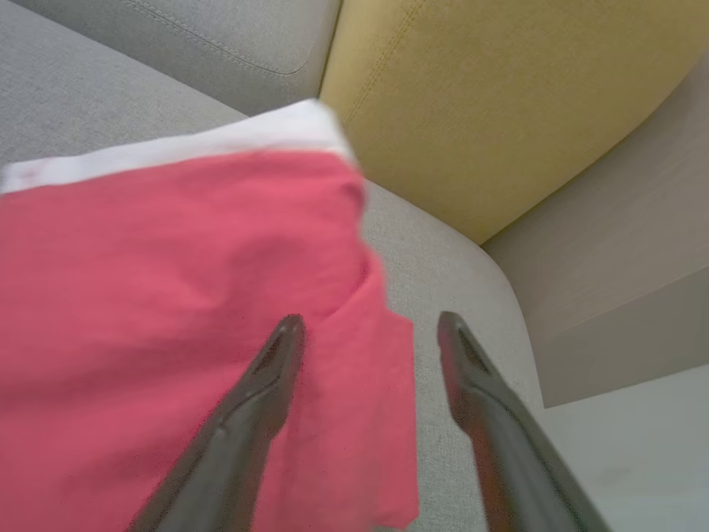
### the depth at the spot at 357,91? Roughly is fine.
42 centimeters.

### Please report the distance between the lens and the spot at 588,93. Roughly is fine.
37 centimeters.

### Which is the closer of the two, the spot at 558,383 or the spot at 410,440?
The spot at 410,440.

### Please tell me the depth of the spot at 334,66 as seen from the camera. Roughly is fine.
46 centimeters.

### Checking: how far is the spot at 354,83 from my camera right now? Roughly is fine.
42 centimeters.

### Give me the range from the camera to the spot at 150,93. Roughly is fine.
31 centimeters.

